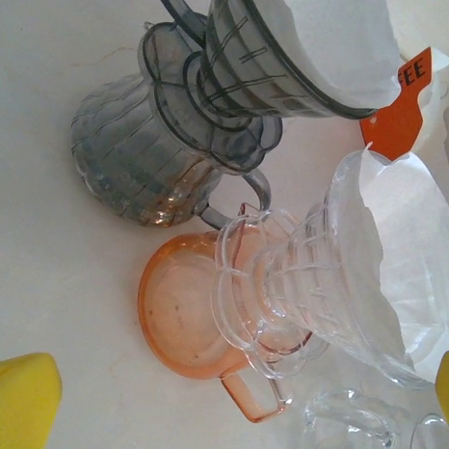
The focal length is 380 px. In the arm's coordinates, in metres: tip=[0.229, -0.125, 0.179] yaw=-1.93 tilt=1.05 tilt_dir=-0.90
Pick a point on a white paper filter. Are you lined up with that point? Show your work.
White paper filter: pixel (318, 39)
Where the gripper would land, going straight down: (48, 381)
Gap right in the image ≈ 0.021 m
Gap up in the image ≈ 0.114 m
Image right, in the arm's axes = (cos(yaw), sin(yaw)) = (cos(-1.93), sin(-1.93)) = (-0.352, -0.936)
Image up, in the arm's axes = (-sin(yaw), cos(yaw)) = (0.936, -0.352)
Move = gap right * image right + gap up * image up = 0.021 * (-0.352, -0.936) + 0.114 * (0.936, -0.352) = (0.099, -0.060) m
Target = tip + move = (0.229, -0.125) + (0.099, -0.060) = (0.328, -0.185) m
Length of the move = sqrt(0.099^2 + (-0.060)^2) = 0.116 m
Lined up (within 0.02 m)? 0.116 >= 0.02, so no
